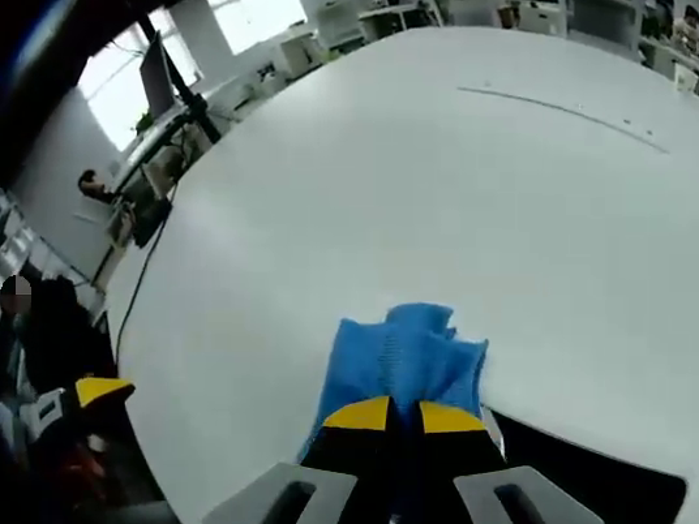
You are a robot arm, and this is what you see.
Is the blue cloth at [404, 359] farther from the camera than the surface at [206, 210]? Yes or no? No
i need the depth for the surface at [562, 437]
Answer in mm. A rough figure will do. Roughly 84 mm.
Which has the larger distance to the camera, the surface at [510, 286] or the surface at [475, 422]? The surface at [510, 286], I'd say.
